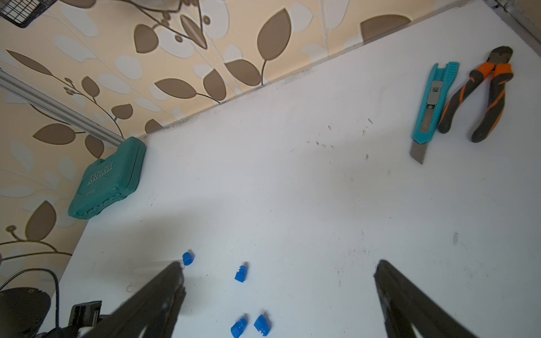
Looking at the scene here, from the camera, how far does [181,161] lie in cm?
54.8

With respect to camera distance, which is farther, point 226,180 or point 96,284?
point 96,284

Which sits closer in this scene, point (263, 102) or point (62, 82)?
point (263, 102)

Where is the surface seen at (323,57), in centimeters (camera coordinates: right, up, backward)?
(12.3, 25.3, -47.5)

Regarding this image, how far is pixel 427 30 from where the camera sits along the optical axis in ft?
1.193

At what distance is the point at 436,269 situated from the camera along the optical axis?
0.217 metres

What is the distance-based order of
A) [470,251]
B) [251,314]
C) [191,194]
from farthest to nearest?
[191,194] > [251,314] > [470,251]

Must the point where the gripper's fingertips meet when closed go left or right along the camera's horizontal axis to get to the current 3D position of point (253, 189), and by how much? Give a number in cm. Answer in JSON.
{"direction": "left", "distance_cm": 4.3}

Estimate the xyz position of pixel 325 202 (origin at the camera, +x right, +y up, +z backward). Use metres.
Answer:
(0.082, -0.057, -0.308)

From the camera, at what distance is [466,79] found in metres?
0.290

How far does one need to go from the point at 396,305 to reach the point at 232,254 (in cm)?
30.9

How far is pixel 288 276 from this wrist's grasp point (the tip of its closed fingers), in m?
0.218

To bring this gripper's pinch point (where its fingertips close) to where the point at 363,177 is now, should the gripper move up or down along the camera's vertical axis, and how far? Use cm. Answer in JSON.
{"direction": "up", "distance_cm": 3.3}

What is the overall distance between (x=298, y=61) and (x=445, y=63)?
0.978ft

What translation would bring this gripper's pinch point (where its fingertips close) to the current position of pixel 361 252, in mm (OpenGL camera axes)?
(117, -59, -162)

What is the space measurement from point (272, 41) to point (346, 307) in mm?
503

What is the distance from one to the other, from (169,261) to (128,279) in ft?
0.424

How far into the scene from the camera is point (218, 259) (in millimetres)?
353

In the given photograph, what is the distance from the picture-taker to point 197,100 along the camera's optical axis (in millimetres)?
603

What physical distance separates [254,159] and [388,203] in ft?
0.865

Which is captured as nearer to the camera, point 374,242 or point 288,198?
point 374,242

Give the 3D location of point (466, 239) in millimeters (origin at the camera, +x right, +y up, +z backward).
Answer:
(219, -79, -217)

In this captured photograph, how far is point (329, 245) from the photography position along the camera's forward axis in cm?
27.8

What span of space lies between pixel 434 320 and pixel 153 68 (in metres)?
0.668

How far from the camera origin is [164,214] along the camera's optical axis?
1.570ft

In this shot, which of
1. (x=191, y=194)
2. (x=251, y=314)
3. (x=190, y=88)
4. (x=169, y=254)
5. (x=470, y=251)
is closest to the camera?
(x=470, y=251)

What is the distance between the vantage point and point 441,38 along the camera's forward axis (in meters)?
0.343
